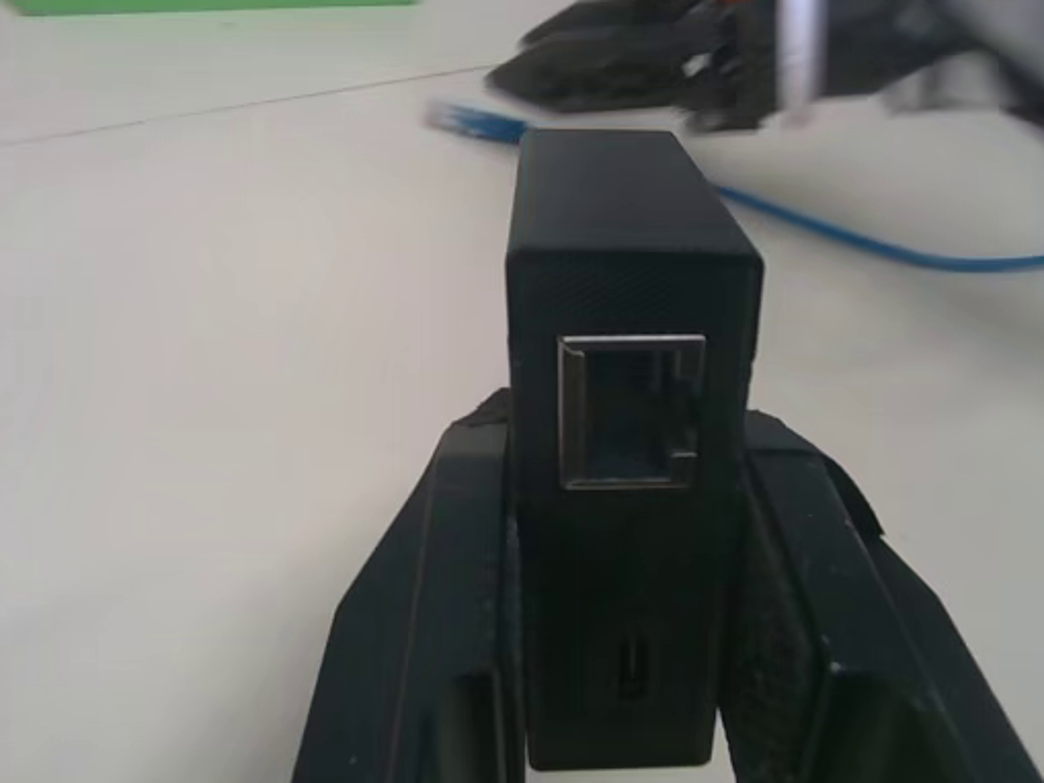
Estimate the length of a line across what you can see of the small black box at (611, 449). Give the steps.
Actual size ≈ 2.0 cm
Endpoints: (511, 449), (743, 449)
Size in pixels = 743 − 511 = 232 px
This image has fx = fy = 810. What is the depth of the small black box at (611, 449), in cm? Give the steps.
Distance = focal length × actual size / size in pixels = 810 × 2.0 / 232 = 7.0 cm
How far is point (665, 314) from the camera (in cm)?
6.6
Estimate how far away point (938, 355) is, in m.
0.298
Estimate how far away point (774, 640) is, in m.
0.065
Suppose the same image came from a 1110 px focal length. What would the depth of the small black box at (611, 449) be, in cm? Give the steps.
Distance = focal length × actual size / size in pixels = 1110 × 2.0 / 232 = 9.6 cm
